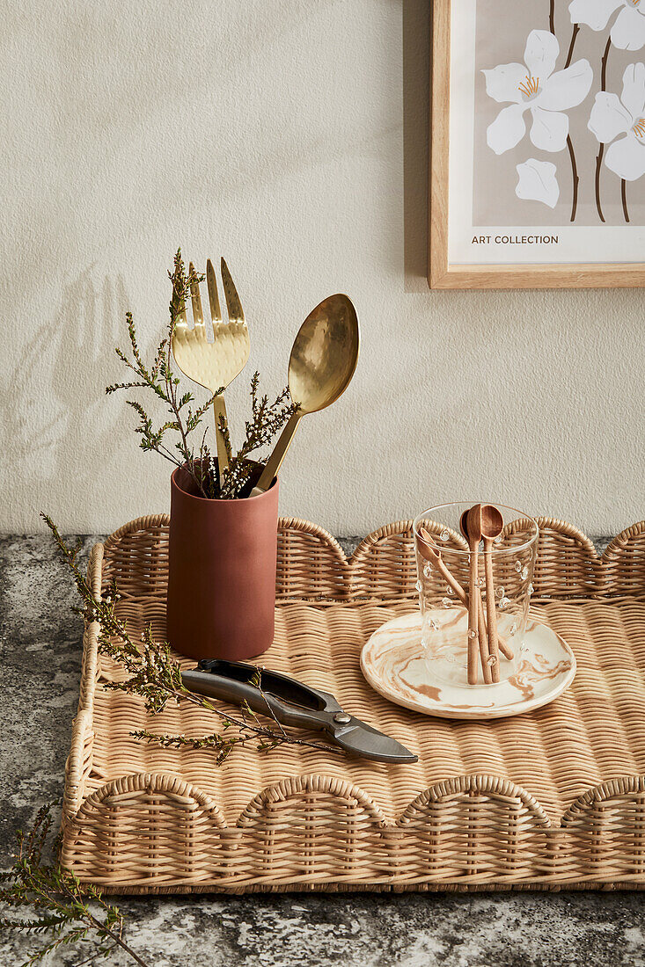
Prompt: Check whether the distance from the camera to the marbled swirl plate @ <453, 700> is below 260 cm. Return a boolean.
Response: true

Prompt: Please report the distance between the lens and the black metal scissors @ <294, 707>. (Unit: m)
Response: 1.04

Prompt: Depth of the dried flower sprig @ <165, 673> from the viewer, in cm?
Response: 99

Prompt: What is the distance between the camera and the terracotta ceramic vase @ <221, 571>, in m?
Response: 1.08

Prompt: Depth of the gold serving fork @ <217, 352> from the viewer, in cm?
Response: 114

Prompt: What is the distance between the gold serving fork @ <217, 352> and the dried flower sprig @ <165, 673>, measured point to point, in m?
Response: 0.27

